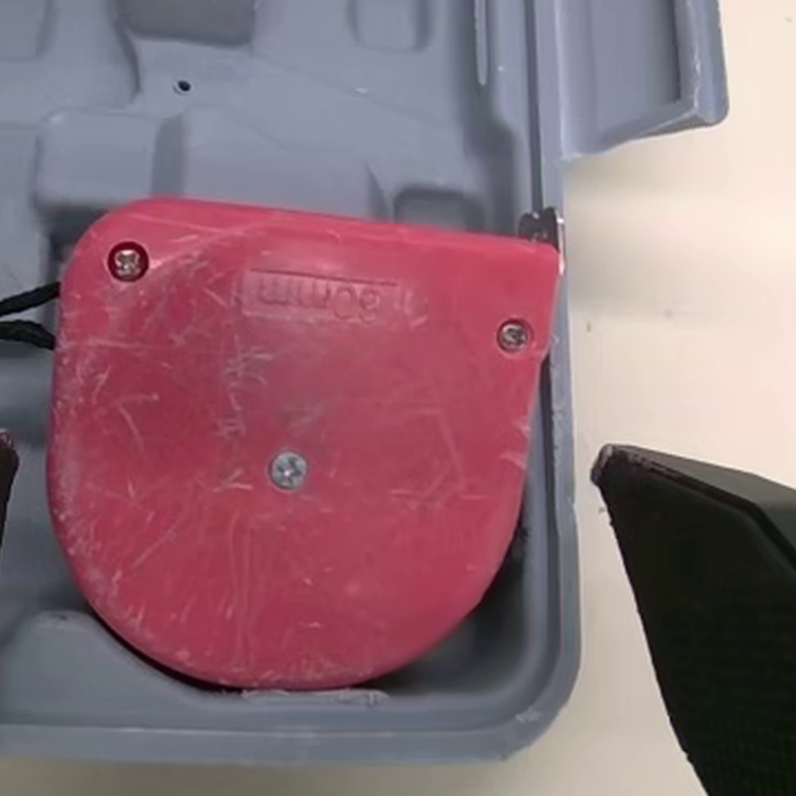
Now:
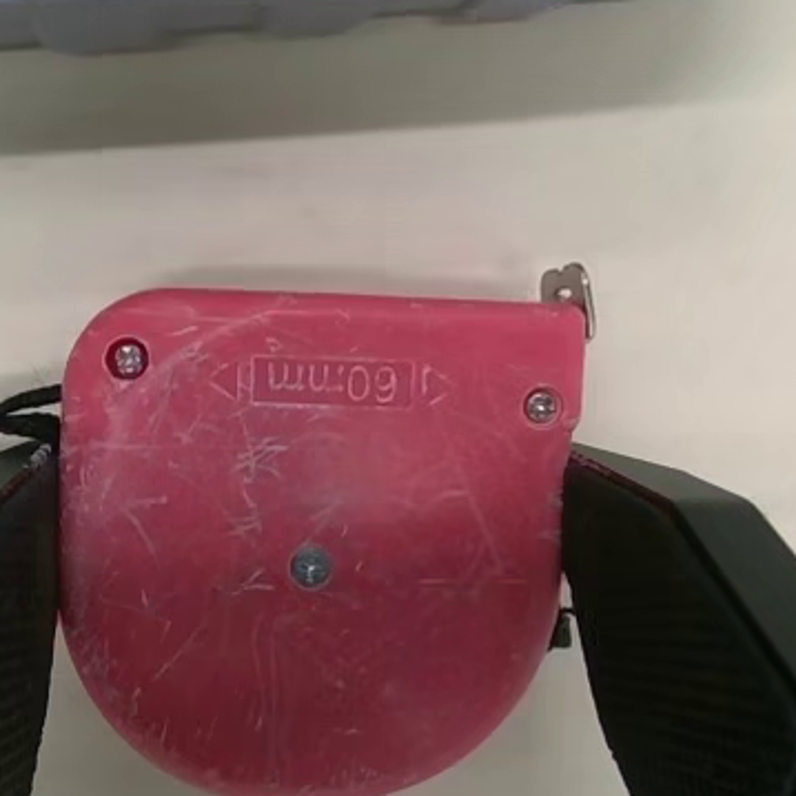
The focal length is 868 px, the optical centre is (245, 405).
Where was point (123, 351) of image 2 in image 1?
moved
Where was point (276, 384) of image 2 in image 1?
moved
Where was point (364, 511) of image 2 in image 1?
moved
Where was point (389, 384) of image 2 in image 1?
moved
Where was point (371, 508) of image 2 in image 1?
moved
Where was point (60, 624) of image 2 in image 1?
on the gripper
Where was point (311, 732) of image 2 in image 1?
moved
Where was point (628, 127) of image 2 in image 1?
out of view
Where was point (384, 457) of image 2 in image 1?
moved
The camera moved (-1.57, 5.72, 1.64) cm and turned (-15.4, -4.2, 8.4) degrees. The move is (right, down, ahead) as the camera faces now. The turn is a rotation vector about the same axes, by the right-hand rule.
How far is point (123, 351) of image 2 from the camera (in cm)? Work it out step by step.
In image 1: it moved, so can't triangulate
Depth by eye ≈ 9.4 cm
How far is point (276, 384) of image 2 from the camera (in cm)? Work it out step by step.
In image 1: it moved, so can't triangulate
Depth by eye ≈ 9.1 cm
